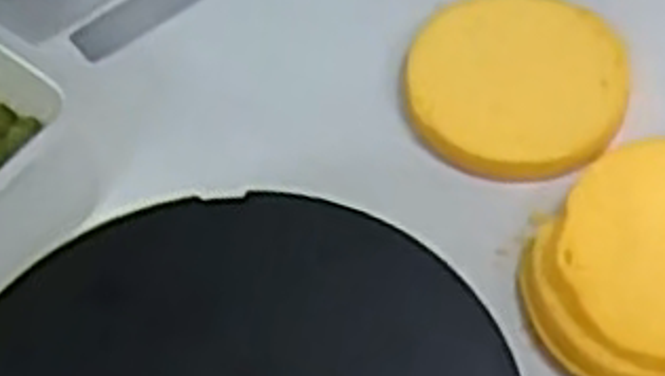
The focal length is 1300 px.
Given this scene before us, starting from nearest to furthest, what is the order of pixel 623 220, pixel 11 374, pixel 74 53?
pixel 11 374, pixel 623 220, pixel 74 53

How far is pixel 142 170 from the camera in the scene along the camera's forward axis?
0.868m

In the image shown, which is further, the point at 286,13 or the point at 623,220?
the point at 286,13

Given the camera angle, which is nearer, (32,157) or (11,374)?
(11,374)

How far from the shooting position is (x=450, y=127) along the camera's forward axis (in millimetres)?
799

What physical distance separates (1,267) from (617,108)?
1.233ft

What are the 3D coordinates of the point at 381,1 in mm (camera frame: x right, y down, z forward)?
(34, -131, 908)

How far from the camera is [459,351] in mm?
601

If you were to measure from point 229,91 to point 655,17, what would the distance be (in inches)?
11.63

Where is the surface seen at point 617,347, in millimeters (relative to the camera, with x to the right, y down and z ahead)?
(157, 88, 710)

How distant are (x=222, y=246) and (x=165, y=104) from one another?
26.6cm

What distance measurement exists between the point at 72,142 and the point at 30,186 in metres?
0.039

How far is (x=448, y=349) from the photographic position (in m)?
0.602

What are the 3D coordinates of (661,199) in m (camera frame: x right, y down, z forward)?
(0.191, 0.007, 0.743)

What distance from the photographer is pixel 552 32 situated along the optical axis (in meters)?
0.821

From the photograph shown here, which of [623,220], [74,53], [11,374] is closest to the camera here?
[11,374]

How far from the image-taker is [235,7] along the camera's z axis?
913 millimetres

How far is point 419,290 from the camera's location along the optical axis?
2.041ft

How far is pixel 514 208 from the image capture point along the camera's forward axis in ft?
2.611

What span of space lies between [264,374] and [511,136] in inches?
10.35

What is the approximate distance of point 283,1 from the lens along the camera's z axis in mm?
915

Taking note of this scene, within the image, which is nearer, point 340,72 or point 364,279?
point 364,279
